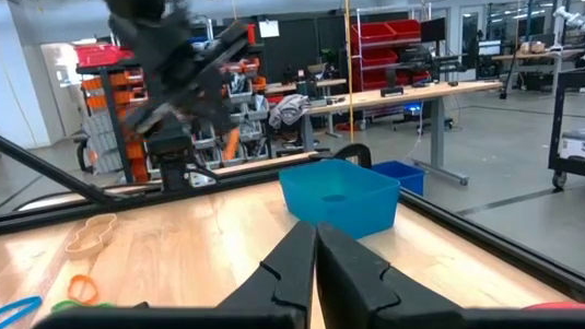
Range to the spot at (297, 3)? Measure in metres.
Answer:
4.795 metres
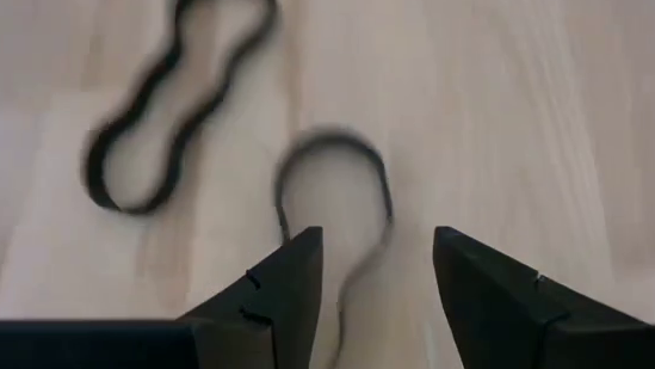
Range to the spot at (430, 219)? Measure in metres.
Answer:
0.173 metres
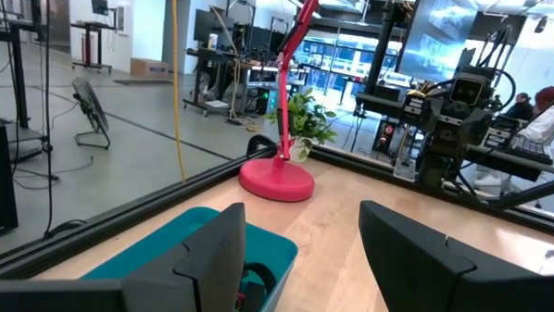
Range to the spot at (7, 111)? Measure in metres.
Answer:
2.725 metres
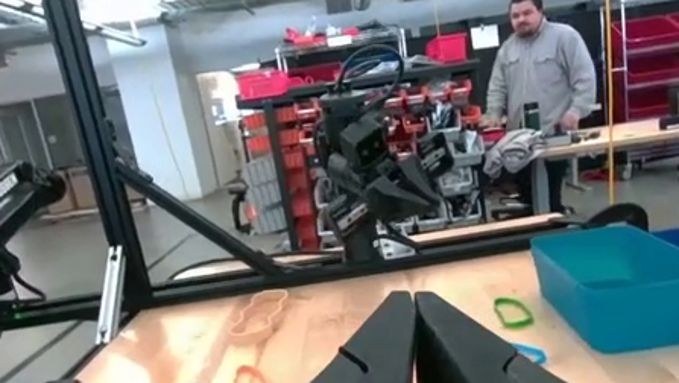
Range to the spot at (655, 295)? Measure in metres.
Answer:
0.420 metres
